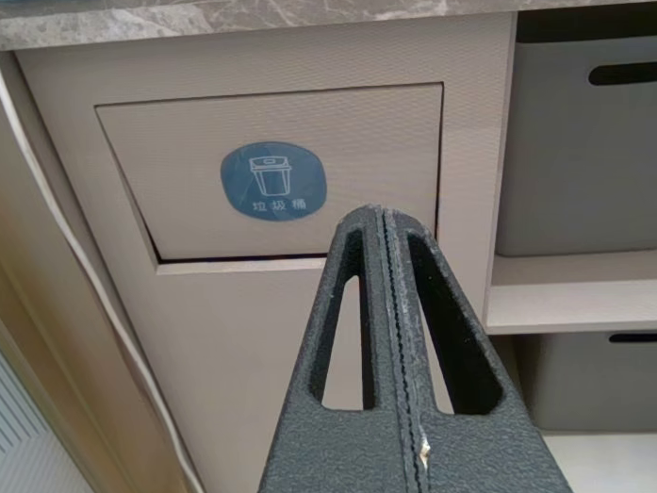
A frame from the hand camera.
What's the range from the camera to the spot at 597,481? A rough figure will do.
I'd estimate 987 mm.
What's the depth of the spot at 415,106 in this frame? A rough figure will do.
523 mm or so.
Need the camera-distance difference: the spot at 89,401 minus the spot at 31,271. A rough figure will do.
Just about 143 mm.
closer one? the spot at 585,462 / the spot at 153,369
It looks like the spot at 153,369 is nearer.
Quick one: depth of the spot at 566,310? A rough figure will do.
That's 730 mm.
If you stretched a string from the spot at 585,462 straight to the spot at 153,369, how long would it be? A rough figure will do.
~718 mm
